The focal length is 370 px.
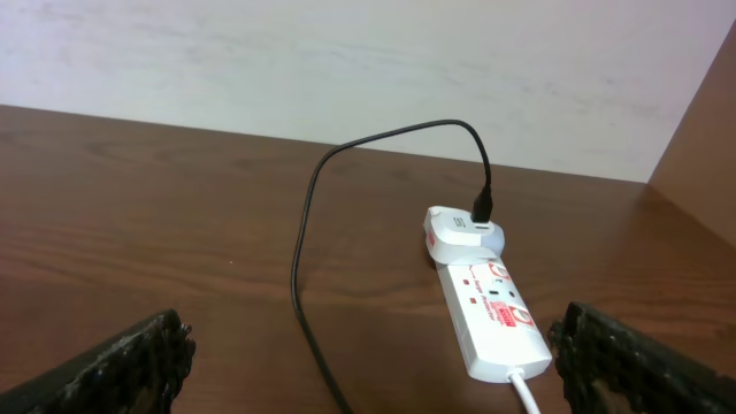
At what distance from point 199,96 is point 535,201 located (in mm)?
527

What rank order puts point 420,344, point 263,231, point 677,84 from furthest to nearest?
point 677,84, point 263,231, point 420,344

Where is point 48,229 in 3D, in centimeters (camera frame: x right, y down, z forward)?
(-30.2, 2.3, 35.4)

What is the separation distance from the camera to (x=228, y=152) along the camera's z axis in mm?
540

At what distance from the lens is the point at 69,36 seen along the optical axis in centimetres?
52.2

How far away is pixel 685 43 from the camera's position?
55.7cm

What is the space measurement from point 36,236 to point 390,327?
1.104 feet

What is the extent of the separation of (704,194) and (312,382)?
25.72 inches

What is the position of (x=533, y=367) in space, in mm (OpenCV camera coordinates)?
(121, 117, 267)

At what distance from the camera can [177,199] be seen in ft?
1.390

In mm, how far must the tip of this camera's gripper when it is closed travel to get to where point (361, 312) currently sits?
227

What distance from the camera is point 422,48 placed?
54.8 centimetres

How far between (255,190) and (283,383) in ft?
0.868

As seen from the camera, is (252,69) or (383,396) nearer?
(383,396)

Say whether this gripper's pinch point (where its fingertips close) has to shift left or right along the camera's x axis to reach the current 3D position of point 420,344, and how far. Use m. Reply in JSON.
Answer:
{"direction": "right", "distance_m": 0.044}

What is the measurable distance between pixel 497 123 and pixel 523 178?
0.328ft

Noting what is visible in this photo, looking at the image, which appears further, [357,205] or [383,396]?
[357,205]

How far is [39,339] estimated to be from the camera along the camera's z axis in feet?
0.845

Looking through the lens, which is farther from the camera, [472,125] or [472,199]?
[472,125]

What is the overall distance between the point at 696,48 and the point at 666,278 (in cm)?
38.6

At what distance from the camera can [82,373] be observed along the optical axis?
6.5 centimetres

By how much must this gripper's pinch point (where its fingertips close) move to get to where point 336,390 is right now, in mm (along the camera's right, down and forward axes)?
(-19, 90, 156)

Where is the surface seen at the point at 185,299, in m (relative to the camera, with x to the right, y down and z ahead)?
(-0.146, 0.077, 0.304)

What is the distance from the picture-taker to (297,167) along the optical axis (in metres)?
0.529

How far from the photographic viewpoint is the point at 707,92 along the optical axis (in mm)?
573

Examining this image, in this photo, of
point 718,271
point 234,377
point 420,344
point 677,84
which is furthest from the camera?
point 677,84

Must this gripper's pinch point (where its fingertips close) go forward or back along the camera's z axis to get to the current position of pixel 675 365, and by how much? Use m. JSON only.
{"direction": "back", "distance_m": 0.031}
